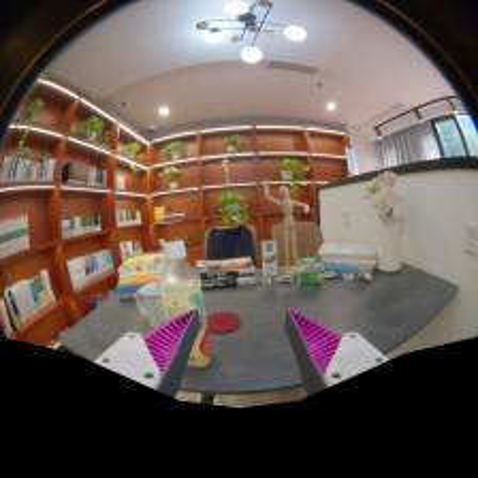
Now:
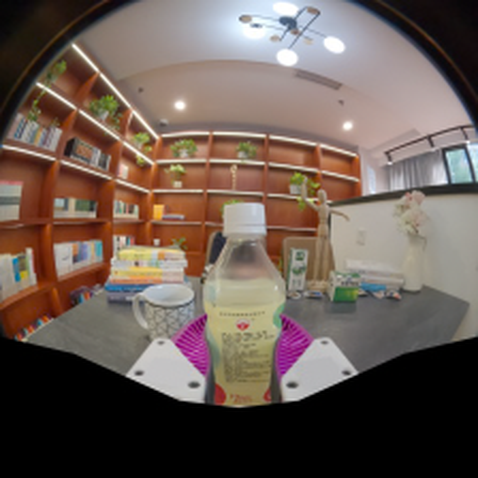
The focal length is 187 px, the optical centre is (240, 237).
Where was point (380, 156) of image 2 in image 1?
[370, 132]
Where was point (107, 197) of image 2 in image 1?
[109, 209]
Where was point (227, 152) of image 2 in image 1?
[217, 147]
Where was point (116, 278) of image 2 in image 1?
[124, 282]
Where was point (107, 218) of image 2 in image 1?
[112, 228]
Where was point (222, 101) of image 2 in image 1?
[204, 101]
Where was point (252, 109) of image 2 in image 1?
[234, 104]
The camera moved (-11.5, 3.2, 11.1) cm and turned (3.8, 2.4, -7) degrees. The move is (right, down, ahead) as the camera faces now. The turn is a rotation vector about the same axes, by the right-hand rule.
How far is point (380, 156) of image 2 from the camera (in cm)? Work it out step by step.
Match in image 1: (370, 132)
Lens distortion: too large to triangulate
Depth by eye ≈ 226.2 cm
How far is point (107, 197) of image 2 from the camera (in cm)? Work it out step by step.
Match in image 1: (109, 209)
Lens distortion: too large to triangulate
Depth by eye ≈ 146.1 cm
